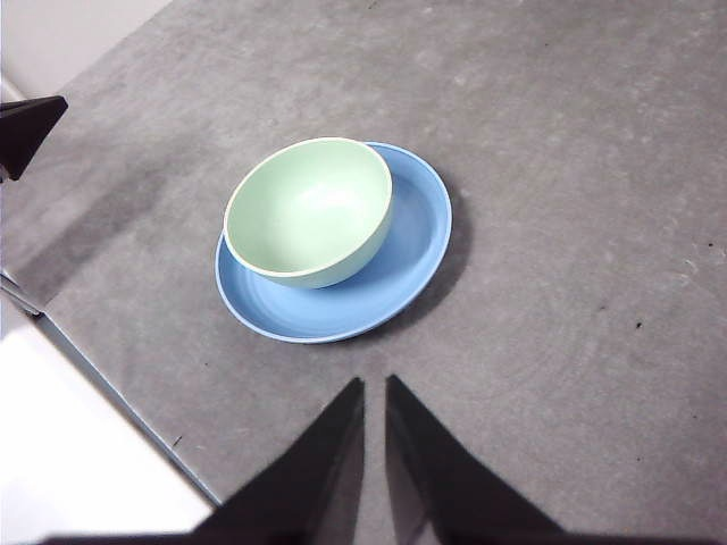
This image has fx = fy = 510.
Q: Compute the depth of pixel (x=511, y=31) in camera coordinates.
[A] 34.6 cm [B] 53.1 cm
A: B
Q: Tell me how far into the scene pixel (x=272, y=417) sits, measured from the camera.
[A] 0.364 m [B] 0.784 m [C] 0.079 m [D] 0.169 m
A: A
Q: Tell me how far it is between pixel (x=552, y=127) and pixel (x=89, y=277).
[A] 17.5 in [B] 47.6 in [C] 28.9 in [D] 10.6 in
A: A
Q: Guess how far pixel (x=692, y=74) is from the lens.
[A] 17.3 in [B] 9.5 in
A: A
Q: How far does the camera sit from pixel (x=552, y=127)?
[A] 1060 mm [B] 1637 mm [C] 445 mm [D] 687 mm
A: C
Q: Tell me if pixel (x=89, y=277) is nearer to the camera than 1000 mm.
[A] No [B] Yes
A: B
